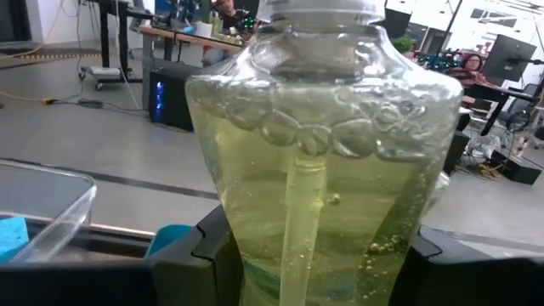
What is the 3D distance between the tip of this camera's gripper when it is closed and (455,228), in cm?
246.2

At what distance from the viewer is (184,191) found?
181.4cm

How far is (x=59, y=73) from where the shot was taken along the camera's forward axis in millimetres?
3259

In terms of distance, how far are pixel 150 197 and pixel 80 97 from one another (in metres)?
1.848

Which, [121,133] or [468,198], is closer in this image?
[121,133]

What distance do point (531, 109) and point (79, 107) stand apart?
4.975 m

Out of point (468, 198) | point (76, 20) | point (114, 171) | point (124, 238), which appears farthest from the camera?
point (76, 20)

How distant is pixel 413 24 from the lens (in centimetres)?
346.3

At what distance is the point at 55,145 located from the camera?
1.954 metres

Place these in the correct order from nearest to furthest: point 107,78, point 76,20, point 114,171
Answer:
point 114,171
point 107,78
point 76,20

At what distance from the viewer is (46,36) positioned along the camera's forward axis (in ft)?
12.320

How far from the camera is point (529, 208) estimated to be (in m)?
2.709

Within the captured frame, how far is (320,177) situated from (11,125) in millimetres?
2861

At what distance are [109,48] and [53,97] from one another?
978 millimetres

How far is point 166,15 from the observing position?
2785 millimetres

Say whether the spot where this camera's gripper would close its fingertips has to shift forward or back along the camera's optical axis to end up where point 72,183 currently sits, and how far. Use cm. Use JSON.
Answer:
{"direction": "forward", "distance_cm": 17.9}

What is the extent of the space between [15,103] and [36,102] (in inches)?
5.60

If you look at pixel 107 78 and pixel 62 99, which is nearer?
pixel 62 99

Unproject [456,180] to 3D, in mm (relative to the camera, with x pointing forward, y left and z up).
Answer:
(2940, -1926, -306)

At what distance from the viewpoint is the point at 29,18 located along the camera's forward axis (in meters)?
3.705

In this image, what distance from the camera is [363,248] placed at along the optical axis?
0.066m

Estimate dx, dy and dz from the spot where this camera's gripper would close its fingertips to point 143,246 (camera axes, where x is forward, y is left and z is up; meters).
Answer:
(0.214, 0.170, -0.093)

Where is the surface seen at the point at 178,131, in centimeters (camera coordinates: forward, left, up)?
(260.9, 94.1, 20.1)

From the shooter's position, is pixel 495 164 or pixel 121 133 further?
pixel 495 164

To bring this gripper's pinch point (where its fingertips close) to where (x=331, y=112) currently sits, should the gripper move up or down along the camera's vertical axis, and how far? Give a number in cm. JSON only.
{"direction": "up", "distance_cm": 2.7}

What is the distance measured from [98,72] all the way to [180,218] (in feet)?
8.176

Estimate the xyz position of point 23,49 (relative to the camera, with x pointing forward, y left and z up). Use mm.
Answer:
(3577, 3353, 1351)
